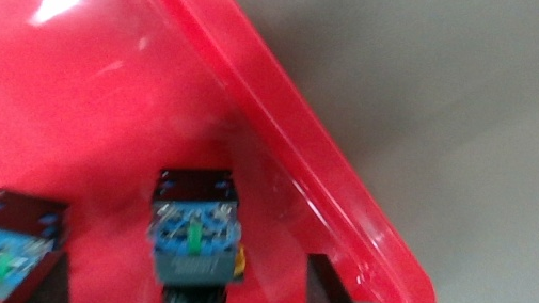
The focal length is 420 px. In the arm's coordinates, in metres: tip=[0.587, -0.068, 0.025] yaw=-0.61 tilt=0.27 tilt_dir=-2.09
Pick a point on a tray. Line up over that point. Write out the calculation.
Tray: pixel (31, 92)
Where the gripper would land: (188, 263)
Offset right in the image: about -0.062 m
Offset up in the image: about 0.064 m
Image right, in the arm's axes = (cos(yaw), sin(yaw)) = (cos(-0.61), sin(-0.61)) = (0.820, -0.573)
Image up, in the arm's axes = (-sin(yaw), cos(yaw)) = (0.573, 0.820)
Move = offset right * image right + offset up * image up = -0.062 * (0.820, -0.573) + 0.064 * (0.573, 0.820) = (-0.014, 0.088) m
New position = tip + move = (0.587, -0.068) + (-0.014, 0.088) = (0.573, 0.020) m
Length of the move = sqrt((-0.014)^2 + 0.088^2) = 0.089 m
Already lined up (within 0.02 m)? 0.089 >= 0.02, so no
